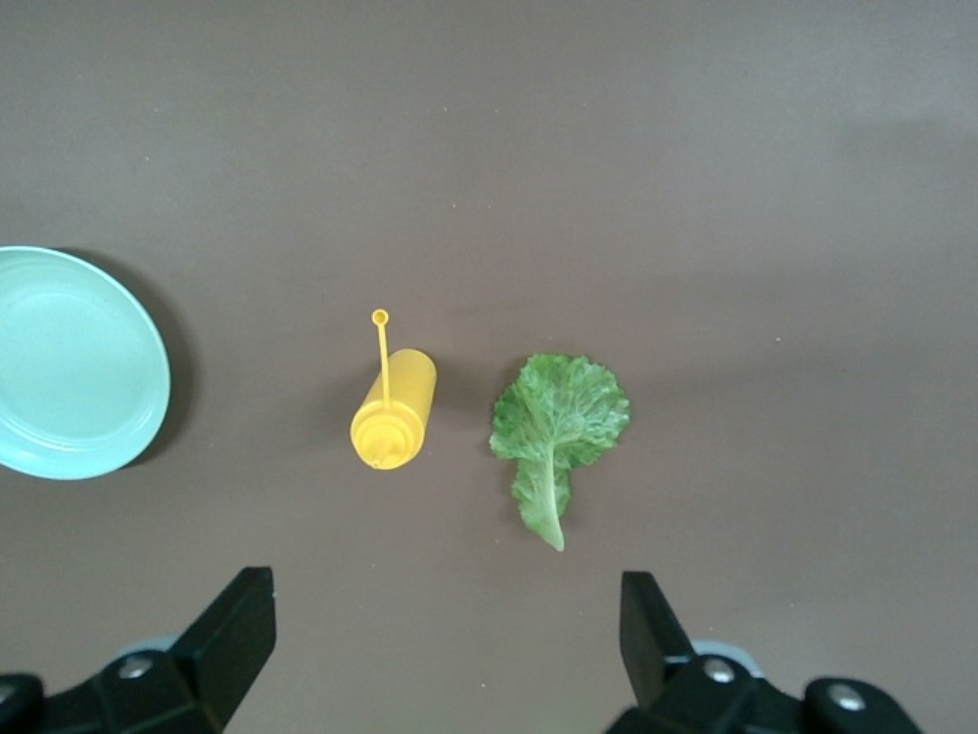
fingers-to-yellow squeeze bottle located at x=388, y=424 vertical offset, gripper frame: 2 millimeters up
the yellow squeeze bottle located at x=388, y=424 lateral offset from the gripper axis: 52 millimeters left
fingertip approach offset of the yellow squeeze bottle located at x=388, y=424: 207 millimeters
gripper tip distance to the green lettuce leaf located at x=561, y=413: 356 millimeters
